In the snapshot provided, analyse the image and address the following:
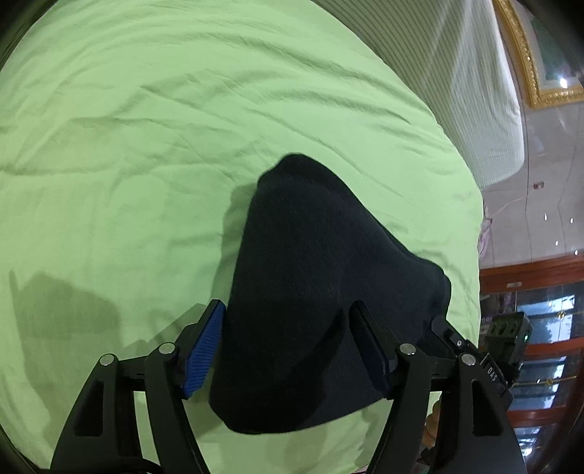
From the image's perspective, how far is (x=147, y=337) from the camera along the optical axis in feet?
0.34

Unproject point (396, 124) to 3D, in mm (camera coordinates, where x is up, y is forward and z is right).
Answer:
(193, 296, 177)

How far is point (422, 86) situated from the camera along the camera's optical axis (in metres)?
0.32

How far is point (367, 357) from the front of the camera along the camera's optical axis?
0.08 m

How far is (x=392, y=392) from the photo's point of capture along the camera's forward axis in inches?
2.30

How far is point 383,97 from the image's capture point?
0.899 ft

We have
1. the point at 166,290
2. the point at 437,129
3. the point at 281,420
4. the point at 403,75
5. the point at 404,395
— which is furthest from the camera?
the point at 437,129

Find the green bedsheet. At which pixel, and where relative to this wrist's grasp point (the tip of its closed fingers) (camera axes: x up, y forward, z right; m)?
(128, 164), offset (0.086, -0.018, -0.100)

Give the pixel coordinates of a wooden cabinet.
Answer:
[540,328]

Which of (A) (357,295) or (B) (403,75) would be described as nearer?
(A) (357,295)

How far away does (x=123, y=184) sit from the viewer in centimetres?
11.0

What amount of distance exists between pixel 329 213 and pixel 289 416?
0.12 m

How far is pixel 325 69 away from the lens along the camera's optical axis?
20.9cm

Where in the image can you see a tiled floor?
[540, 204]

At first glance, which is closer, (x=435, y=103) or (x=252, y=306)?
(x=252, y=306)

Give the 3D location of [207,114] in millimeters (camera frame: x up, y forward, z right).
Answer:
(98, 143, -59)

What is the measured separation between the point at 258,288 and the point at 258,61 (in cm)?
20.8

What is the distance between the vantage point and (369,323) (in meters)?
0.09

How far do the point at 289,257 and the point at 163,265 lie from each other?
2.90 inches

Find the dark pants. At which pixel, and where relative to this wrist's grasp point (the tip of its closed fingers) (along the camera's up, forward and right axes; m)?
(310, 274), offset (0.020, -0.014, 0.013)

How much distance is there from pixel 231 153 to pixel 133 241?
92mm
